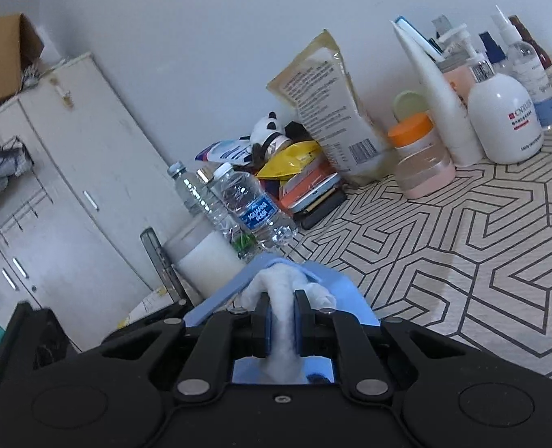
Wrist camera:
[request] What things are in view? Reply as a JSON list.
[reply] ["clear plastic bottle", "white tissue", "blue container", "jar with orange lid", "pouch with barcode", "white spray bottle", "white cabinet", "patterned table surface", "black gripper"]
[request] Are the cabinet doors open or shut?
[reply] The cabinet doors are shut.
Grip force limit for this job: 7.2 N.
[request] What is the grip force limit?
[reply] 7.2 N
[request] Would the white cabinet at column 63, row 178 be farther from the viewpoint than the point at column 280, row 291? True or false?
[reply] True
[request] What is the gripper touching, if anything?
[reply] It seems to be touching or pinching the white tissue sticking up from the blue container.
